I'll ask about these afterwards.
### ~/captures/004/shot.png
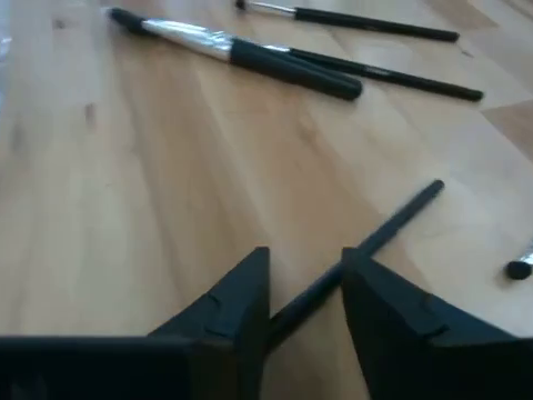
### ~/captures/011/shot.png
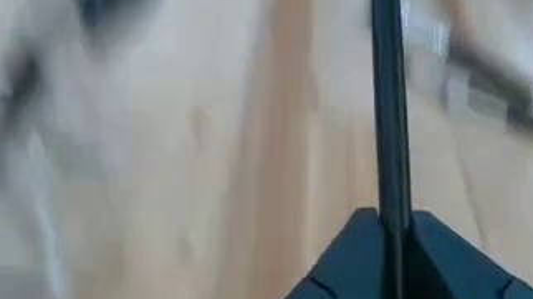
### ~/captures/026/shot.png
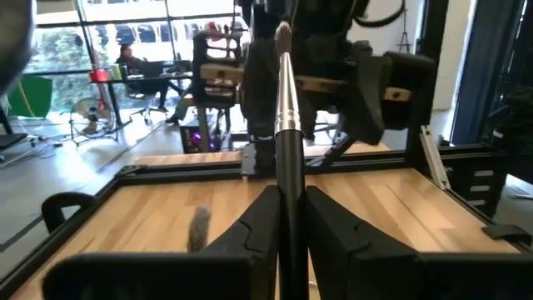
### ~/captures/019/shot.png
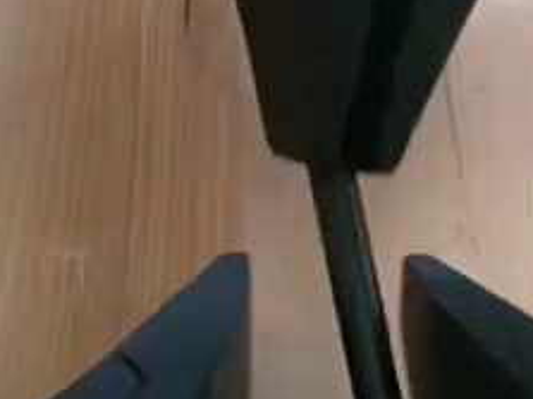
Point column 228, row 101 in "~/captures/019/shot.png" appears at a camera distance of 13.5 cm.
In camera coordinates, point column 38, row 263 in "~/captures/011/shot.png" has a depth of 21.2 cm.
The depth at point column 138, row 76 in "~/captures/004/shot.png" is 15.3 cm.
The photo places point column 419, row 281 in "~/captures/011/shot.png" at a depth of 8.4 cm.
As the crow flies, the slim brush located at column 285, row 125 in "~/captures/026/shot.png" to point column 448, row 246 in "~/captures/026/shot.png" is 42.4 cm.
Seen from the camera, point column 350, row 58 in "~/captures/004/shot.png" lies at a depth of 17.7 cm.
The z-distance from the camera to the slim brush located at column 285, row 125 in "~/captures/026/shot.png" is 11.0 cm.
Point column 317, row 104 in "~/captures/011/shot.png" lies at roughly 30.6 cm from the camera.
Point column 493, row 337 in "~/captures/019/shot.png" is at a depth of 8.0 cm.
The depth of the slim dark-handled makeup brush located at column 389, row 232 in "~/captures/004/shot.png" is 11.3 cm.
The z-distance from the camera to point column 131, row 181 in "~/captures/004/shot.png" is 11.8 cm.
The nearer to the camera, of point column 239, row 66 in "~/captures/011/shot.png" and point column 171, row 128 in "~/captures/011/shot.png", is point column 171, row 128 in "~/captures/011/shot.png".
